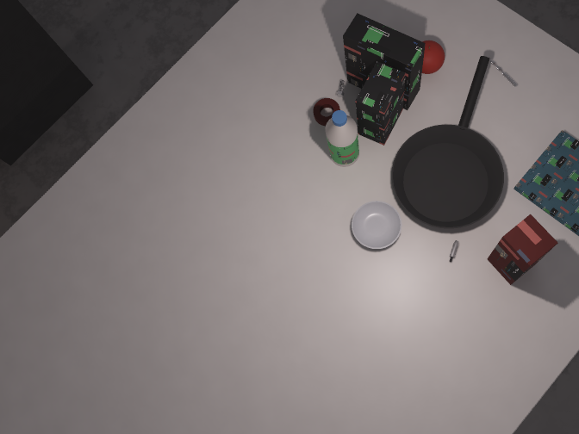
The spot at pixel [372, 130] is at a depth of 1.42 m.
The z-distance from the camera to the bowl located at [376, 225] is 1.41 m.
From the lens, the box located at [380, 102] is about 1.31 m away.
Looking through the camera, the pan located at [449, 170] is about 1.43 m away.
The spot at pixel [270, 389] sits 1.35 m from the camera.
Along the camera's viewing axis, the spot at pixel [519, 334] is 1.31 m out.
